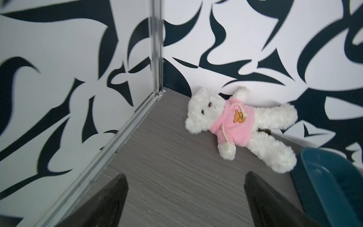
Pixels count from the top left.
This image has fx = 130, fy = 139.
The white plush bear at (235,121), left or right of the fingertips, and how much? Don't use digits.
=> Fourteen centimetres to the right.
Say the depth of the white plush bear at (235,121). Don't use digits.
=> Thirty-five centimetres.
